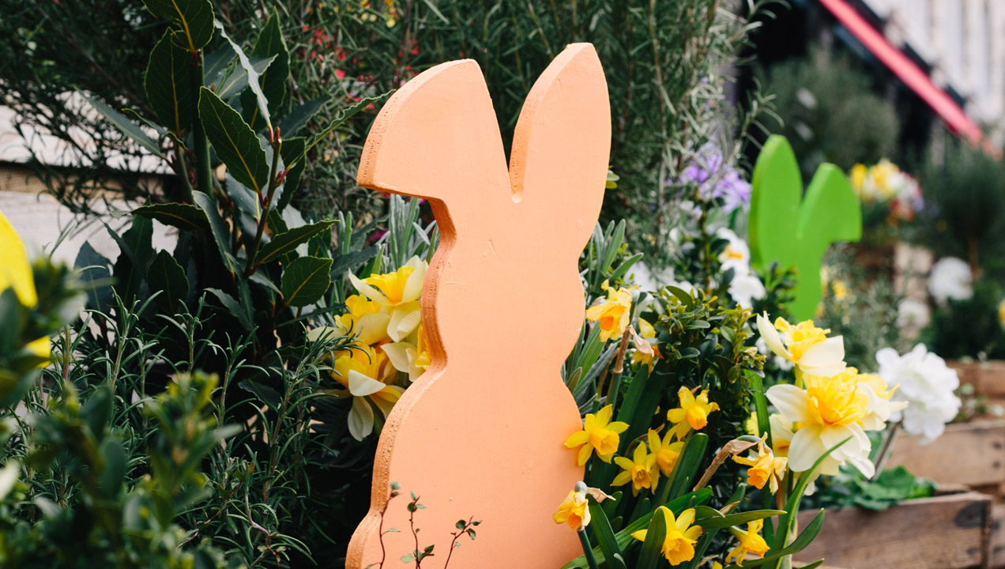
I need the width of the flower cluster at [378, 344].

9 cm

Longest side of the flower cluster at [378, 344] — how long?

14 cm

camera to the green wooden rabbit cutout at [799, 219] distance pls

116 cm

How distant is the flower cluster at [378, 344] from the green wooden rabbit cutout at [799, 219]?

70 cm

